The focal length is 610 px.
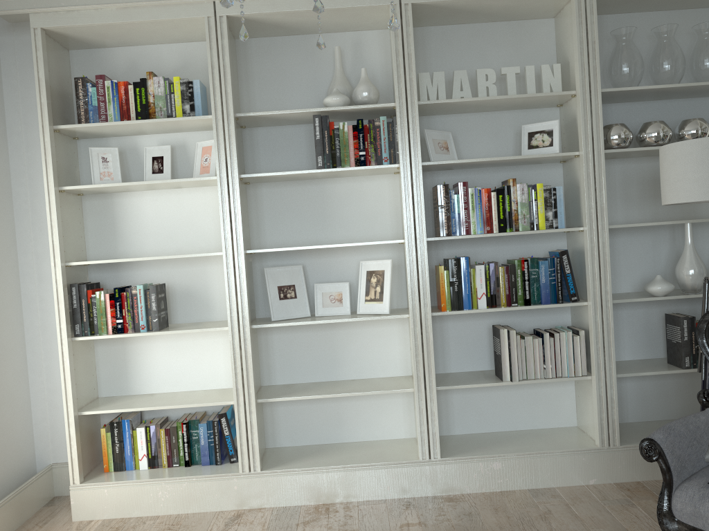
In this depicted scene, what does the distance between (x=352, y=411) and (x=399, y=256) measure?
975 millimetres

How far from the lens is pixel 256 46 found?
3598 millimetres

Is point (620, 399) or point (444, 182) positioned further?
point (620, 399)

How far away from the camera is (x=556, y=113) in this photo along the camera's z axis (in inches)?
143

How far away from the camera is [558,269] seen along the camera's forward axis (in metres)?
3.34

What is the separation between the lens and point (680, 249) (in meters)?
3.66

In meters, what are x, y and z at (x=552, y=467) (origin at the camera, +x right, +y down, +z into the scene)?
(1.07, 1.09, 3.31)

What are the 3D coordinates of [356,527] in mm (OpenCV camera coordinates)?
(8, 1284, 3008)

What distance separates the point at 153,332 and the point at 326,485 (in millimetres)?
1246

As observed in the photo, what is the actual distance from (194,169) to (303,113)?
70 centimetres

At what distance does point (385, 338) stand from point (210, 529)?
1.40 metres

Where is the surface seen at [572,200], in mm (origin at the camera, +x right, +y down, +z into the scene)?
(1249, -374, 3510)

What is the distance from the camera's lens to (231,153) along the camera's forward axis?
10.7 ft

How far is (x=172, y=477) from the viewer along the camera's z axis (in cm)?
331

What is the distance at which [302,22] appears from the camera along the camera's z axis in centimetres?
340

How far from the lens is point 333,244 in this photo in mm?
3312

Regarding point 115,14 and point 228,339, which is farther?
point 228,339

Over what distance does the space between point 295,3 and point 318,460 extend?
2.47 metres

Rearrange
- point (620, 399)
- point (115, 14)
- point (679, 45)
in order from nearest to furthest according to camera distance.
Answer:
1. point (115, 14)
2. point (679, 45)
3. point (620, 399)

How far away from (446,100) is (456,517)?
2148 mm

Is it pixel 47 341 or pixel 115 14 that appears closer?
pixel 115 14

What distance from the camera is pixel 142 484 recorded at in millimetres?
3295

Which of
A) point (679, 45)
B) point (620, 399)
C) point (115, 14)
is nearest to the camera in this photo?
point (115, 14)
